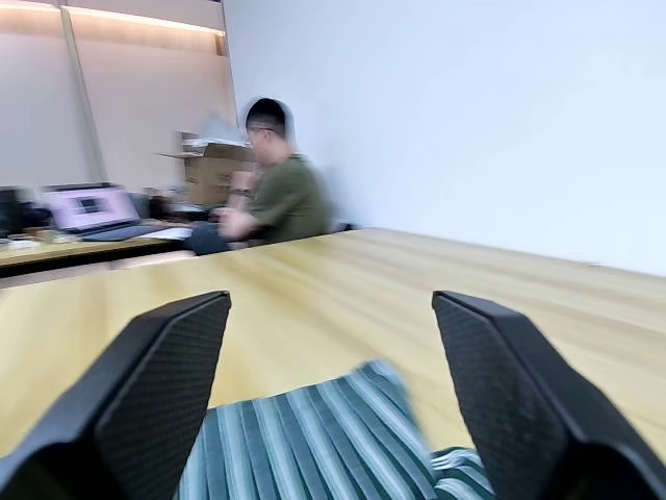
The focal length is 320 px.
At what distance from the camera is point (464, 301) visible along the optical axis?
3.32 inches

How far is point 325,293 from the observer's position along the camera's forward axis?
22.81 inches

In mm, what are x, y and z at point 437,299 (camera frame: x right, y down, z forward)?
(33, 9, 100)

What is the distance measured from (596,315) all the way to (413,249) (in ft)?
1.334

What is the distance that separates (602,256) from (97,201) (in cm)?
166.9

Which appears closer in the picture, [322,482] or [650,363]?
[322,482]

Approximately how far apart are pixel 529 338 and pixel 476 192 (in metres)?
0.803

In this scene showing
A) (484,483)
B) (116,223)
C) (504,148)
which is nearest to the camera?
(484,483)

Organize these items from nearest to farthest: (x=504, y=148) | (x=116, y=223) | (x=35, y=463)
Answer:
(x=35, y=463)
(x=504, y=148)
(x=116, y=223)

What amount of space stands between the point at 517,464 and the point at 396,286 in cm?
52.1

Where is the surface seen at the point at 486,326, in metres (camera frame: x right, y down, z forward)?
(0.035, 0.013, 0.072)

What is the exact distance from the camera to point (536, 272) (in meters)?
0.575

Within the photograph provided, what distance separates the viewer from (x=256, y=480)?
0.775 ft

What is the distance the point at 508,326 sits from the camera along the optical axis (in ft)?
0.227

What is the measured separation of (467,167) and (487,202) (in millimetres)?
101

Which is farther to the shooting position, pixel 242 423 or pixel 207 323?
pixel 242 423

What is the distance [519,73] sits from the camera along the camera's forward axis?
62.3cm

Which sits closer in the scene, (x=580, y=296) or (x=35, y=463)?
(x=35, y=463)

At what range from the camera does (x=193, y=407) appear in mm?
79

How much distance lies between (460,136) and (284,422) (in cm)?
75.8

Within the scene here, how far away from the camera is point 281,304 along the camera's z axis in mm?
551

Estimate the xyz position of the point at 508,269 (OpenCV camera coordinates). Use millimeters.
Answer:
(334, -1, 605)

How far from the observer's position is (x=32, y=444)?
0.045m
